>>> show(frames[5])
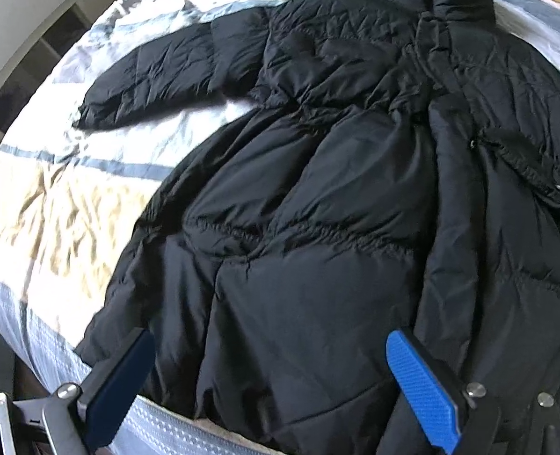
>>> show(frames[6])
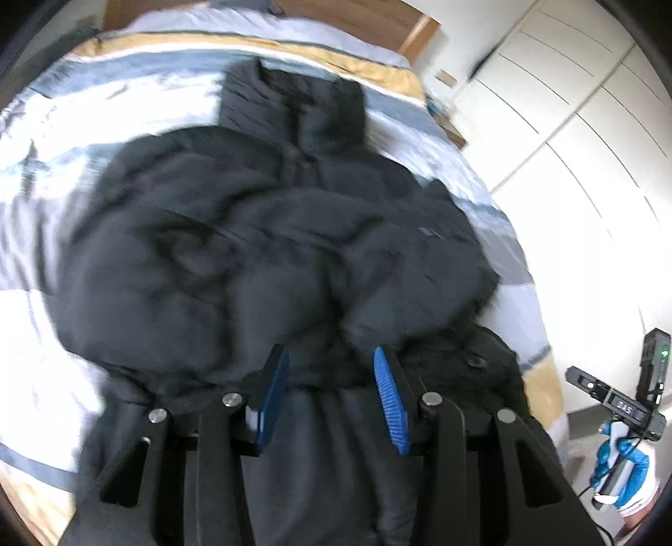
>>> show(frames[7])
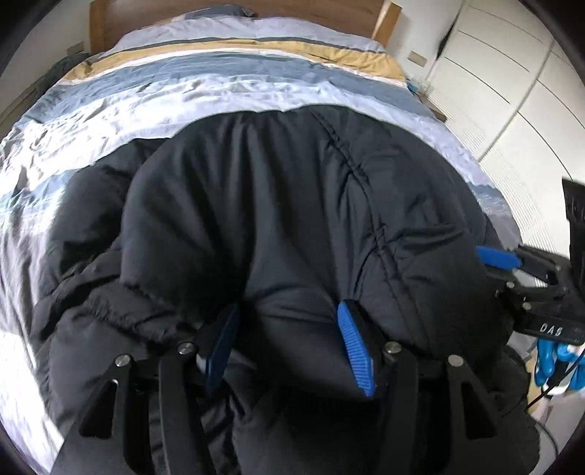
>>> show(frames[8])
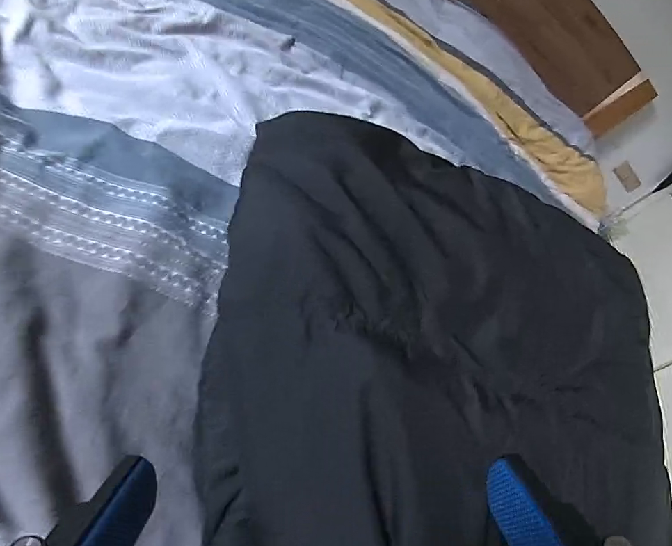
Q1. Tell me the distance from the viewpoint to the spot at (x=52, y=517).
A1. 13.2 cm

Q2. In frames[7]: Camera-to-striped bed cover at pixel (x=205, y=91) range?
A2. 36.3 cm

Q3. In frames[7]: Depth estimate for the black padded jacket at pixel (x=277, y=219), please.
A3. 12.1 cm

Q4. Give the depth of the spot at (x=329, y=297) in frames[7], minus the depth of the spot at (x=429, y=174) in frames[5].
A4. -9.9 cm

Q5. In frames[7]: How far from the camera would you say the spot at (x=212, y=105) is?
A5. 33.4 cm

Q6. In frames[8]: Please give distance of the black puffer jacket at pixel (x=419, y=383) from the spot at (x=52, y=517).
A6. 16.9 cm

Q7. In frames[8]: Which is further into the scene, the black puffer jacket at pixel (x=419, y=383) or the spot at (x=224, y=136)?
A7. The spot at (x=224, y=136)

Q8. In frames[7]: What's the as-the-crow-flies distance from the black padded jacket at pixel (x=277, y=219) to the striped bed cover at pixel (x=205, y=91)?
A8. 42.6 cm

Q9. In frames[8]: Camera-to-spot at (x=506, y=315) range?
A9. 21.7 cm

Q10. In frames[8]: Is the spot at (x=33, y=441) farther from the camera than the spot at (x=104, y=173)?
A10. No

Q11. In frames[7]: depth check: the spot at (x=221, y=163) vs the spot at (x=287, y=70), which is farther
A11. The spot at (x=287, y=70)

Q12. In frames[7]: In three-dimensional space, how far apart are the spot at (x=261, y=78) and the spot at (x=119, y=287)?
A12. 55.5 cm

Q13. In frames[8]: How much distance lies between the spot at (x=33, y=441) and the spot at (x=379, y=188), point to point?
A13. 21.1 cm

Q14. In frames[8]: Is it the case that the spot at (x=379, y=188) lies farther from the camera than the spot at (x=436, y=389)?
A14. Yes

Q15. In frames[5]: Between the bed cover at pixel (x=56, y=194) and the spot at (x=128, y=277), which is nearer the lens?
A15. The spot at (x=128, y=277)

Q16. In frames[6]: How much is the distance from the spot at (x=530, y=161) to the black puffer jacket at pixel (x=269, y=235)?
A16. 154.6 cm

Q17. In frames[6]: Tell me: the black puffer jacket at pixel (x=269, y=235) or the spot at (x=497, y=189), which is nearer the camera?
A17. The black puffer jacket at pixel (x=269, y=235)

